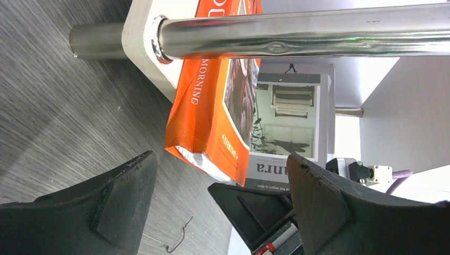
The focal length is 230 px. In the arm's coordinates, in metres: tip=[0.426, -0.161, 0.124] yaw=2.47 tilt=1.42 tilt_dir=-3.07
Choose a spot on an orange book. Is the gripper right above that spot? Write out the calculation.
Orange book: pixel (208, 129)
Going straight down, the gripper lands at: (171, 153)
Offset right in the image ≈ 0.014 m
Offset up in the image ≈ 0.015 m
Image right, in the arm's axes = (cos(yaw), sin(yaw)) = (cos(2.47), sin(2.47)) = (-0.783, 0.622)
Image up, in the arm's axes = (-sin(yaw), cos(yaw)) = (-0.622, -0.783)
Move = offset right × image right + offset up × image up = 0.014 × (-0.783, 0.622) + 0.015 × (-0.622, -0.783) = (-0.020, -0.003) m
Goal = tip + move = (0.426, -0.161) + (-0.020, -0.003) = (0.406, -0.164) m
Distance to move = √((-0.020)² + (-0.003)²) = 0.02022 m
Lined up (within 0.02 m)? 0.02022 ≥ 0.02, so no
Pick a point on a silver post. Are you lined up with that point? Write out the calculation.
Silver post: pixel (96, 38)
Going straight down, the gripper lands at: (171, 153)
Offset right in the image ≈ -0.005 m
Offset up in the image ≈ 0.077 m
Image right, in the arm's axes = (cos(yaw), sin(yaw)) = (cos(2.47), sin(2.47)) = (-0.783, 0.622)
Image up, in the arm's axes = (-sin(yaw), cos(yaw)) = (-0.622, -0.783)
Move = offset right × image right + offset up × image up = -0.005 × (-0.783, 0.622) + 0.077 × (-0.622, -0.783) = (-0.044, -0.063) m
Goal = tip + move = (0.426, -0.161) + (-0.044, -0.063) = (0.382, -0.224) m
Distance to move = √((-0.044)² + (-0.063)²) = 0.077 m
Lined up (within 0.02 m)? 0.077 ≥ 0.02, so no
